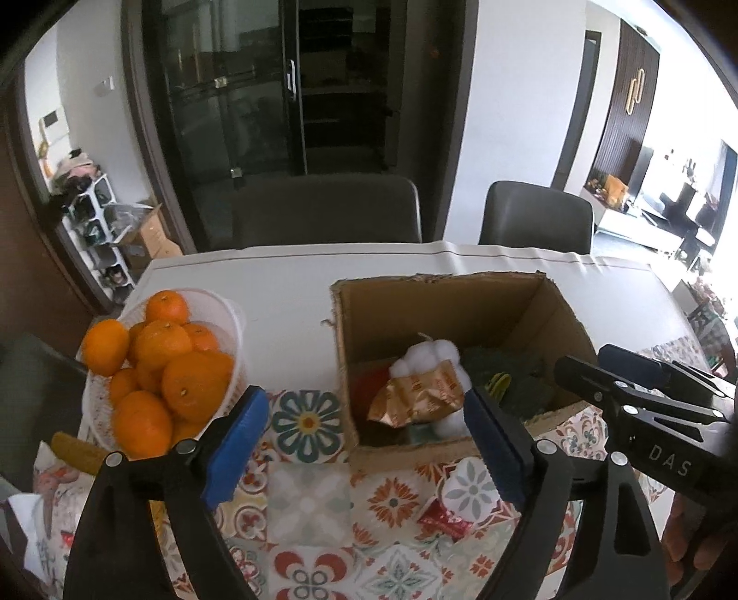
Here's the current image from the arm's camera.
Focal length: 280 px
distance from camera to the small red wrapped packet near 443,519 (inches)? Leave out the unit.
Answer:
9.0
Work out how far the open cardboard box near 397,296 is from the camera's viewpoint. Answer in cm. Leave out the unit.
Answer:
26.4
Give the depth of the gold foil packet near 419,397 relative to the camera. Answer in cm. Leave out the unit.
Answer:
22.7
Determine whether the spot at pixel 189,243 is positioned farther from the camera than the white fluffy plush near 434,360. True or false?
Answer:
true
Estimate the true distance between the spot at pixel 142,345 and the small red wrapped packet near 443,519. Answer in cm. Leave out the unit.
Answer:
36.8
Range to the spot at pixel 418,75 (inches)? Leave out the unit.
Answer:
39.0
